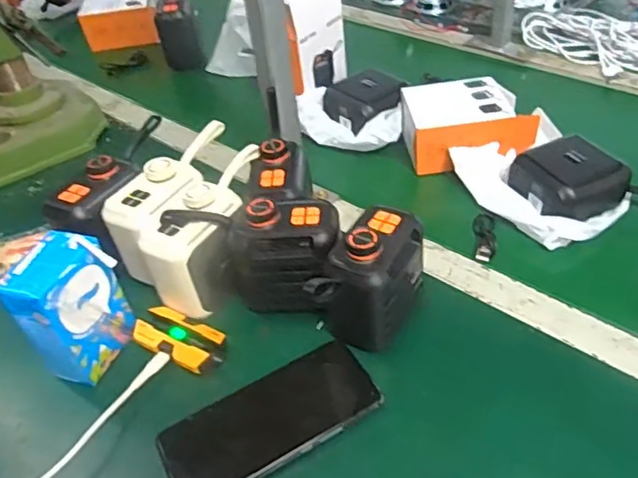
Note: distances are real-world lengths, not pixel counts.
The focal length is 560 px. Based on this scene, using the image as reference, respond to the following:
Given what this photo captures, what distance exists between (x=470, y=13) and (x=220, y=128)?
0.673 m

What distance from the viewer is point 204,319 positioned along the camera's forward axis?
500 millimetres

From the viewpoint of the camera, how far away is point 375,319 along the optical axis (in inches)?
17.14

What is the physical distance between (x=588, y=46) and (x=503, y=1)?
14.4cm

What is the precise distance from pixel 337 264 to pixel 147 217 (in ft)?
0.569

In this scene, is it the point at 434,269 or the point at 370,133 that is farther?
the point at 370,133

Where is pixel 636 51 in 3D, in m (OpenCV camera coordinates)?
(0.460, -0.271, 0.774)

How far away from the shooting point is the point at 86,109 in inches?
30.49

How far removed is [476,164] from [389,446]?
0.330 meters

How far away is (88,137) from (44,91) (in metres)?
0.079

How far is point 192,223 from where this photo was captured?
1.532ft

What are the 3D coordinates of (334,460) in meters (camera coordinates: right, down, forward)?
(0.013, 0.160, 0.409)

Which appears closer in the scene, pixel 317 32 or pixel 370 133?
pixel 370 133

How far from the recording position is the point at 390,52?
1.117 meters

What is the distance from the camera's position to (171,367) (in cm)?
46.7

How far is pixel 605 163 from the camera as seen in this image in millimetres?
532

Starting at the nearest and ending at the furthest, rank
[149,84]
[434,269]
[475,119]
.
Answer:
1. [434,269]
2. [475,119]
3. [149,84]

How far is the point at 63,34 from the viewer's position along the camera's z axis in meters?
1.213

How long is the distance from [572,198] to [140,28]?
0.829 metres

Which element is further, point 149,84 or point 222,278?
point 149,84

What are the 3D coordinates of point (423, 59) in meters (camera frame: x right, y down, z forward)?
(0.214, -0.363, 1.119)

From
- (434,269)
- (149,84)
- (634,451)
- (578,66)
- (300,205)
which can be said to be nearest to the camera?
(634,451)

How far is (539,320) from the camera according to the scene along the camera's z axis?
0.459 meters
